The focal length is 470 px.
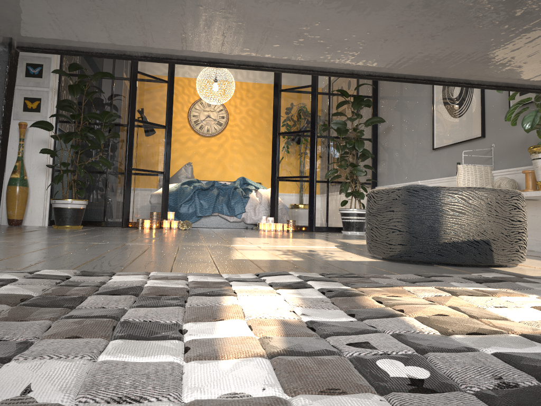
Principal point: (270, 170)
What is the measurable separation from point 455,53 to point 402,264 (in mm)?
1439

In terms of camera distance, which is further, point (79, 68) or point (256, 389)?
point (79, 68)

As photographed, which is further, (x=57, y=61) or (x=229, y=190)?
(x=229, y=190)

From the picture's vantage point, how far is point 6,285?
1041 mm

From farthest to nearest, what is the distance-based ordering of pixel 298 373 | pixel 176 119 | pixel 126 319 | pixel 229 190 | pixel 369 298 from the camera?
pixel 176 119, pixel 229 190, pixel 369 298, pixel 126 319, pixel 298 373

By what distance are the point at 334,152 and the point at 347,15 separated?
5.48 m

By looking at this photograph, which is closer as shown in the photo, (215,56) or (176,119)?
(215,56)

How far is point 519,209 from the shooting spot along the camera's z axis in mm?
2017

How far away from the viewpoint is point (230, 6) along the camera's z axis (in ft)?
1.93

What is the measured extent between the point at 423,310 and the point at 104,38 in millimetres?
732

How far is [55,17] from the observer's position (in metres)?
0.64

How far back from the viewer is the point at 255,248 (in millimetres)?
2735

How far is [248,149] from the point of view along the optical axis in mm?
8543

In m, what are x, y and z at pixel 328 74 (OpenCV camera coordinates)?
(0.10, -0.17, 0.83)

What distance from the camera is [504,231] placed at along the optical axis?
6.39 feet

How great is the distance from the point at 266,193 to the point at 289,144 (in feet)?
2.97

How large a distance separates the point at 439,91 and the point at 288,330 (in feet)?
14.2

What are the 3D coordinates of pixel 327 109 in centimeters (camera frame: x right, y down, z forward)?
(74, -80, 608)

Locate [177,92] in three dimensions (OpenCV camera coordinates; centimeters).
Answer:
(-168, -142, 841)

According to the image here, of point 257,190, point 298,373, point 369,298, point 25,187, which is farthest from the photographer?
point 257,190

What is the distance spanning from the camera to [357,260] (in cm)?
213

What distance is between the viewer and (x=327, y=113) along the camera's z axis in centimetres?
607

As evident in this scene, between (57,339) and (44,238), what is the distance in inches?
105
